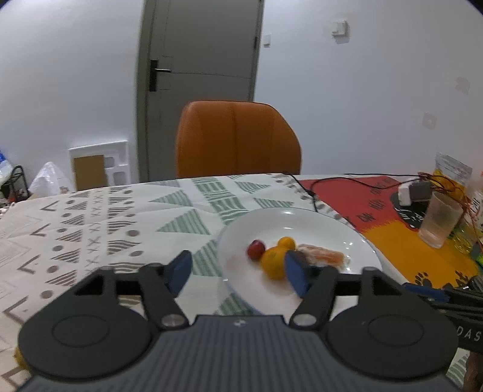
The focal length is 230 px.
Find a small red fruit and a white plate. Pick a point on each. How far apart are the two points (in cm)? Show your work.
Small red fruit: pixel (256, 249), depth ≈ 27.0 cm
White plate: pixel (356, 241), depth ≈ 28.4 cm
Gap in the image plane ≈ 14.5 cm
Depth gap = 28.4 − 27.0 = 1.4 cm
Total distance = √(gap in the image plane² + depth gap²) = √(14.5² + 1.4²) = 14.6 cm
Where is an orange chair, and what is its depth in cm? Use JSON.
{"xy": [238, 139], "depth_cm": 77.6}
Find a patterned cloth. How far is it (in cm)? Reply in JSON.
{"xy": [90, 229], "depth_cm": 29.2}
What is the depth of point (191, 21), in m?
1.172
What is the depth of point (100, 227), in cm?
29.9
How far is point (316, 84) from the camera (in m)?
1.032
